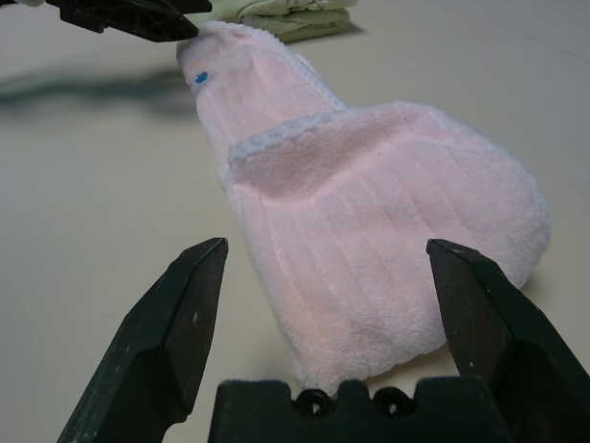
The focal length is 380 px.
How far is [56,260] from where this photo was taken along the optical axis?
0.193 metres

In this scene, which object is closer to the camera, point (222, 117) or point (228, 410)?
point (228, 410)

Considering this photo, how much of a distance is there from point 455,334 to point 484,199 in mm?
100

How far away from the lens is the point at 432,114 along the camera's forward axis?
0.699 ft

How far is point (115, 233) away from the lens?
8.16 inches

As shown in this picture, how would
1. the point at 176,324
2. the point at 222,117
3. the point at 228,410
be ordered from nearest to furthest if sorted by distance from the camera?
the point at 228,410 < the point at 176,324 < the point at 222,117

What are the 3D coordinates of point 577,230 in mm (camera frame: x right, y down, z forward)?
(161, 5, 216)

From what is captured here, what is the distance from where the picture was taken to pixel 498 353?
0.080 meters

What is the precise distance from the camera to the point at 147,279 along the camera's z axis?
0.186m

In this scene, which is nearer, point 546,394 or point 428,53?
point 546,394

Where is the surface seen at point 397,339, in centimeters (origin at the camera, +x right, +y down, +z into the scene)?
(4.3, 4.9, 15.9)

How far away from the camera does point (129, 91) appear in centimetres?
33.2

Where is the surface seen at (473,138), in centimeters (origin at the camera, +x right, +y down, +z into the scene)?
(9.3, -4.3, 19.7)

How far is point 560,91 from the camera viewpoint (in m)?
0.344

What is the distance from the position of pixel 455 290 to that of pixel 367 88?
0.902 feet

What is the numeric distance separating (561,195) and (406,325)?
155mm

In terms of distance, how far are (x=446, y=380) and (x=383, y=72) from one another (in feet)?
1.153

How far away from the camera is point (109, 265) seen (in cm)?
19.2

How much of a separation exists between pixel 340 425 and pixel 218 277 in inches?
2.56

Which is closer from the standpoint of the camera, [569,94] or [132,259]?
[132,259]

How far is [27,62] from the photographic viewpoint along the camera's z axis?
0.373m

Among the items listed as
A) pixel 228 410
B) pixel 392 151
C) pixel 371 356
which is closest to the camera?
pixel 228 410

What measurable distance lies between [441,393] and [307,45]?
0.416m
